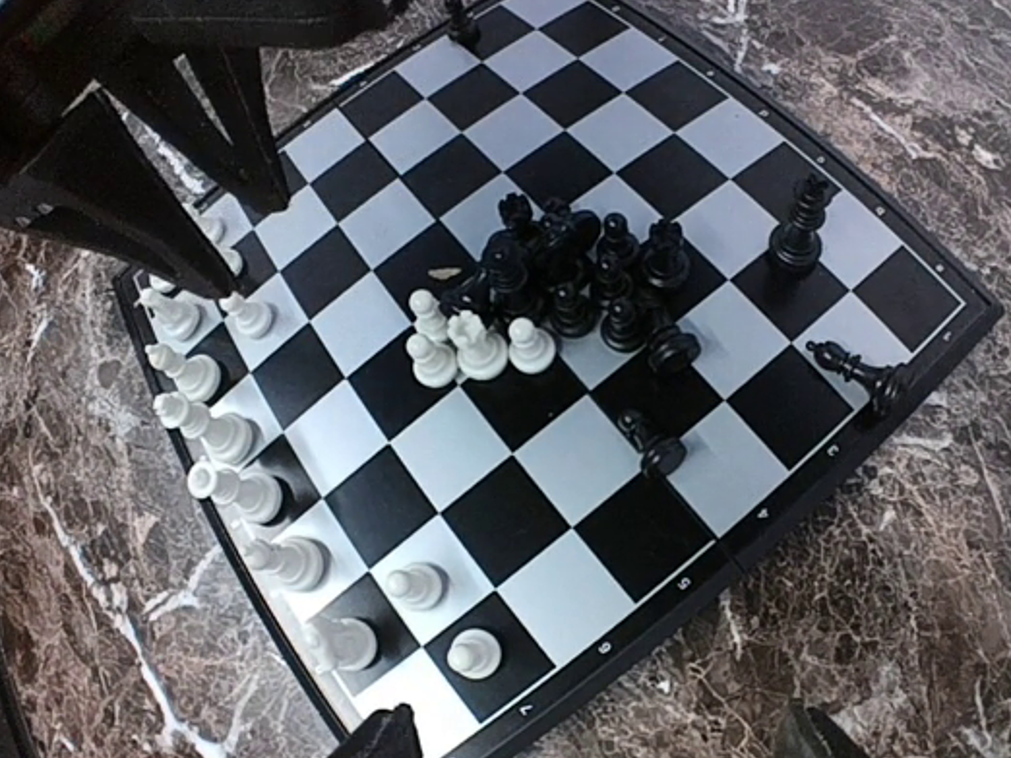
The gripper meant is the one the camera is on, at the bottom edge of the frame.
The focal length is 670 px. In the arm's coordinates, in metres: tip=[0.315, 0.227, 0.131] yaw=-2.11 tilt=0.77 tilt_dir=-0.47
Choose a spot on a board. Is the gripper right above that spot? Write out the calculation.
Board: pixel (506, 483)
Going straight down, the gripper lands at: (622, 684)
Offset right in the image ≈ -0.038 m
Offset up in the image ≈ 0.065 m
Image right, in the arm's axes = (cos(yaw), sin(yaw)) = (cos(-2.11), sin(-2.11)) = (-0.513, -0.858)
Image up, in the arm's axes = (-sin(yaw), cos(yaw)) = (0.858, -0.513)
Move = offset right × image right + offset up × image up = -0.038 × (-0.513, -0.858) + 0.065 × (0.858, -0.513) = (0.075, -0.001) m
New position = tip + move = (0.315, 0.227) + (0.075, -0.001) = (0.390, 0.226) m
Length of the move = √(0.075² + (-0.001)²) = 0.075 m
Lined up (within 0.02 m)? 0.075 ≥ 0.02, so no
